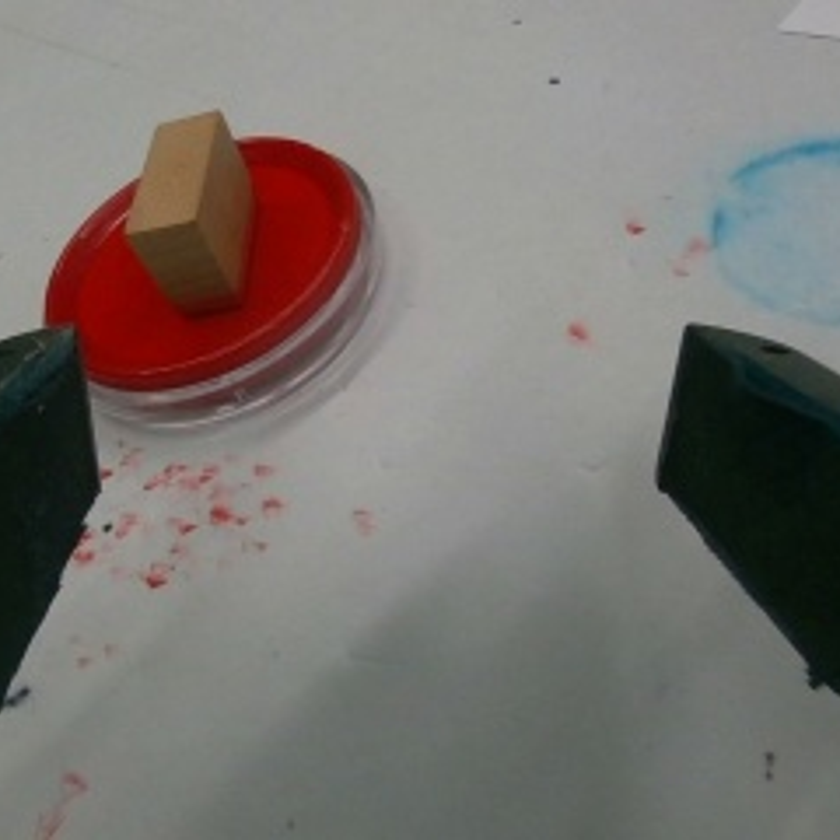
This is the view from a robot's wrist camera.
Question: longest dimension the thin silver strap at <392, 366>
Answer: No thin silver strap in view, so I can't say.

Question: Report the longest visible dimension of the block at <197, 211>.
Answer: Around 4.1 centimeters

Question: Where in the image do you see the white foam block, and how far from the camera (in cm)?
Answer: I can't find the white foam block in this picture.

